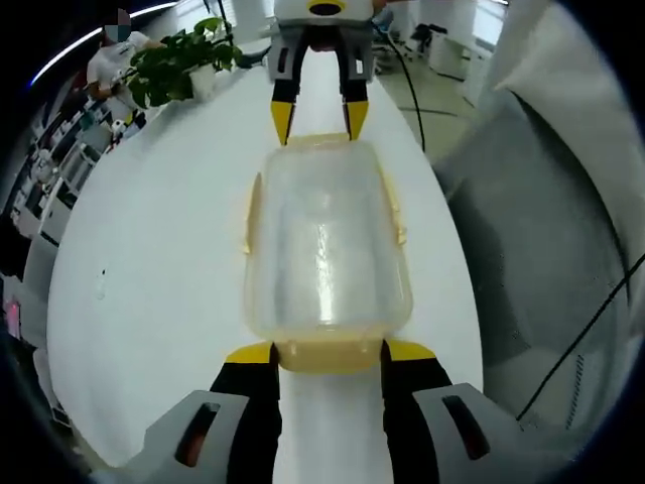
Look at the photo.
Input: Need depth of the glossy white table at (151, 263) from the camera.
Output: around 0.232 meters
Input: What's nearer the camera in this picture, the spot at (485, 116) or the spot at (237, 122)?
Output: the spot at (485, 116)
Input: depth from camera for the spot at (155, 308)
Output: around 0.204 meters
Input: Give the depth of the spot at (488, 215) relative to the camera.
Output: around 0.215 meters
